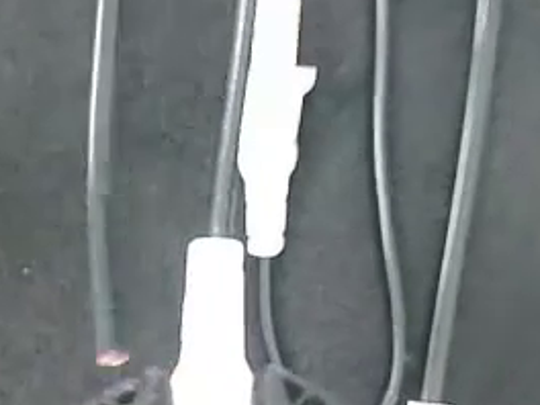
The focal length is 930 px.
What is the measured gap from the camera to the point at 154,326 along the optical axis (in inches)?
7.80

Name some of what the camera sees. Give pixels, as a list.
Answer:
- white plug [215, 303]

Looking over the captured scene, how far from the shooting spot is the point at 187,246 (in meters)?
0.197

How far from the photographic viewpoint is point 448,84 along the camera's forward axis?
0.201 metres

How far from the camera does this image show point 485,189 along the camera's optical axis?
203 millimetres

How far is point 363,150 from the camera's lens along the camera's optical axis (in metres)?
0.200

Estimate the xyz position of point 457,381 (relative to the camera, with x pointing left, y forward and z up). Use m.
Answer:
(-0.042, 0.206, -0.040)

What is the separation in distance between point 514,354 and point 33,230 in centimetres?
10.9

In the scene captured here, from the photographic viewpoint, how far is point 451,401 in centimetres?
20.6

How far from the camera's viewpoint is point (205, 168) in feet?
0.645

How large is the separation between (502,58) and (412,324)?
60 mm

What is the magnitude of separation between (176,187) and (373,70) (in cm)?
4.8

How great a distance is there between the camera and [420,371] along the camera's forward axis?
205mm

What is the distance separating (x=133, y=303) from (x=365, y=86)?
0.067 m

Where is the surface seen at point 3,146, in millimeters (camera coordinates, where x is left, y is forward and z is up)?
(55, 193, 12)
